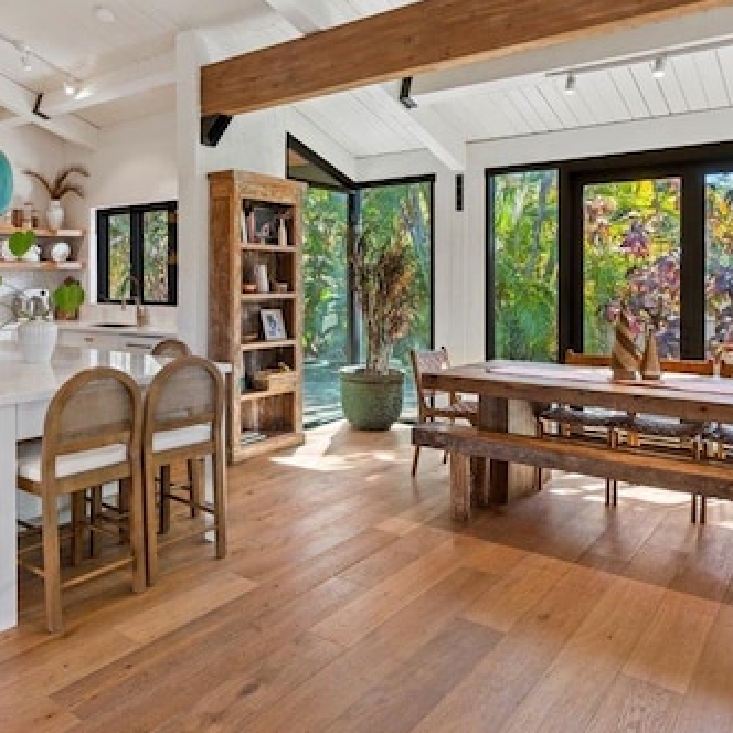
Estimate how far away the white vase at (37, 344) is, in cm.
332.2
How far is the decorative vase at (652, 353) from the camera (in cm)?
362.9
